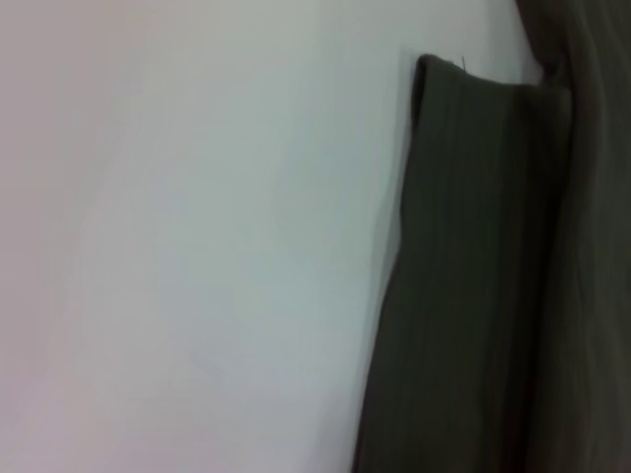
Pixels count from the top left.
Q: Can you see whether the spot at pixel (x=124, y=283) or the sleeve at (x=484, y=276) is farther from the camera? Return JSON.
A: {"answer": "sleeve at (x=484, y=276)"}
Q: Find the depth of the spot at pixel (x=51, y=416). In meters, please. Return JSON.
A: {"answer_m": 0.153}
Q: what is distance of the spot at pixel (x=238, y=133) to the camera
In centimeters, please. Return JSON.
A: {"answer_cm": 19.3}
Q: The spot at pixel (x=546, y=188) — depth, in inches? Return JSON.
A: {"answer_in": 9.9}
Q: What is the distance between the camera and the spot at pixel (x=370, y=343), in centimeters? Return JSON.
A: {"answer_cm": 20.2}
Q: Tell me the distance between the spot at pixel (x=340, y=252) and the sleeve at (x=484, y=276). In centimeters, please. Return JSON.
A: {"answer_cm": 6.3}
